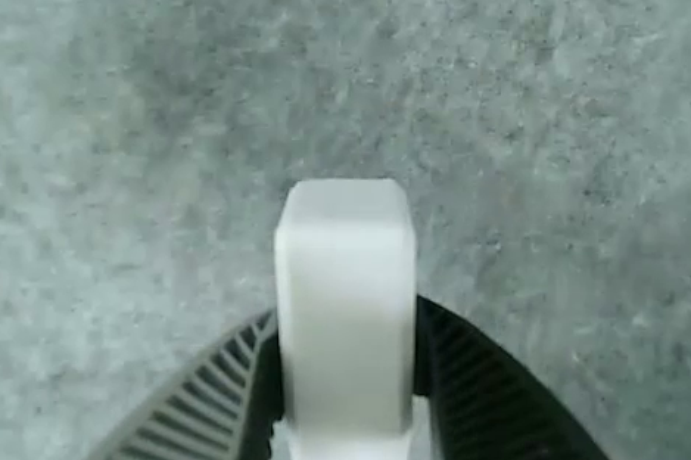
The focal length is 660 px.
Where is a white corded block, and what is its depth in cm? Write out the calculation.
Pixel: (342, 279)
Opposite edges: (279, 341), (413, 341)
Size in pixels = 413 - 279 = 134 px
Real size ≈ 2.3 cm
Distance = focal length × real size / size in pixels = 660 × 2.3 / 134 = 11.3 cm
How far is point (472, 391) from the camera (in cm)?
9.8
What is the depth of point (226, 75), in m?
0.180
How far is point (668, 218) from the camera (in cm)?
16.9
